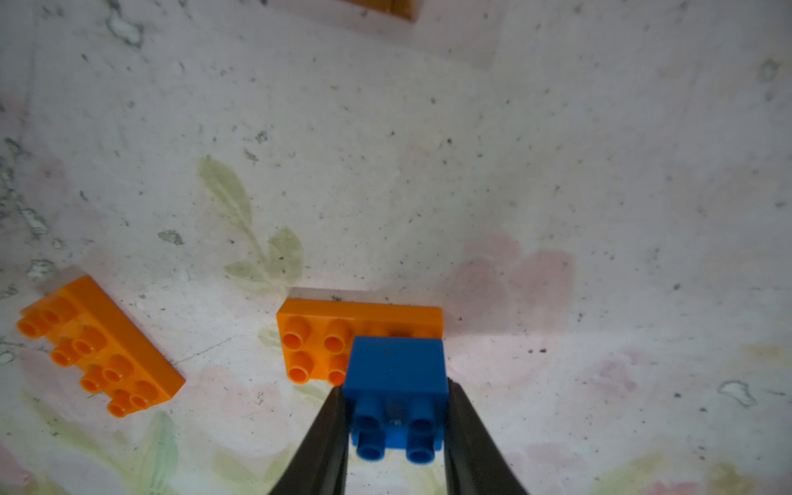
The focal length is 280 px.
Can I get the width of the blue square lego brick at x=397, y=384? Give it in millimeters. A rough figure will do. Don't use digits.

Thirty-one millimetres.

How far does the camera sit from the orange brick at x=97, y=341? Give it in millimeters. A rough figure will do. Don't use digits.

One hundred nineteen millimetres.

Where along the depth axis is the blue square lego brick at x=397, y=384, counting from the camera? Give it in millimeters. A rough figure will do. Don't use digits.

Eighty-five millimetres.

